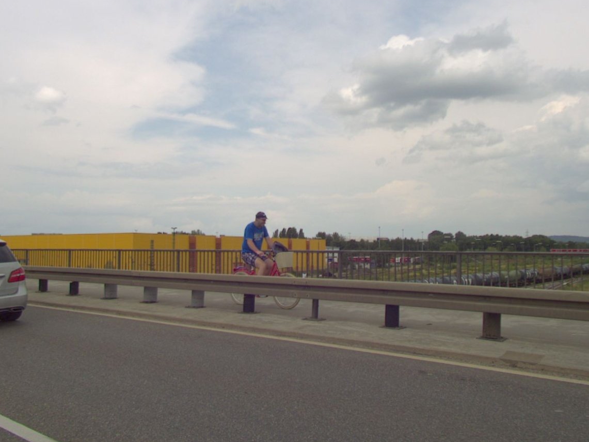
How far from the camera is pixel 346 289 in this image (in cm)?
736

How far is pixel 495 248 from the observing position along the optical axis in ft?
29.8

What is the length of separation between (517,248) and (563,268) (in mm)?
728

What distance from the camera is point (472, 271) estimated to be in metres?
9.38

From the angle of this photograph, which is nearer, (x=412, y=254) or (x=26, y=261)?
(x=26, y=261)

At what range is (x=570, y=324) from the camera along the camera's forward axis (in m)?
7.11

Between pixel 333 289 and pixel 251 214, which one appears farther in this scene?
pixel 251 214

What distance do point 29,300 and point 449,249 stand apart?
706cm

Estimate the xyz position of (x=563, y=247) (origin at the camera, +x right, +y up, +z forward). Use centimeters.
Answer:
(425, -41, 841)

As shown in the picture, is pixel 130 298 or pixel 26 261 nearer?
pixel 26 261

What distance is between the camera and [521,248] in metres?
8.76

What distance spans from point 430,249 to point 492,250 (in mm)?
1094

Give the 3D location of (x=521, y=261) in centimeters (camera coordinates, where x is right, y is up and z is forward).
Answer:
(380, -66, 891)

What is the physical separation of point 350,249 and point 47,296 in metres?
5.79

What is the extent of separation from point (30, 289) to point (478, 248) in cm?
745

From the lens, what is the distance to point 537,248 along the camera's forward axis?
28.3 ft

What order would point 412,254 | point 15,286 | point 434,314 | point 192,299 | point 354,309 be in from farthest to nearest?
1. point 412,254
2. point 192,299
3. point 354,309
4. point 434,314
5. point 15,286

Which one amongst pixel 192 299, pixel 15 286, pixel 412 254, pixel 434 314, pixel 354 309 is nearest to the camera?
pixel 15 286

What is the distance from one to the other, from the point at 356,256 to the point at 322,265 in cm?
74

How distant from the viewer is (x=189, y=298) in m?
10.9

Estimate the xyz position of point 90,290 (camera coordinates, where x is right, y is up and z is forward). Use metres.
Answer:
(-5.07, -1.69, 12.48)

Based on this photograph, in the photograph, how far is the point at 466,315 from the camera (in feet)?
26.3

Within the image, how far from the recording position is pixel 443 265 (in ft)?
31.4
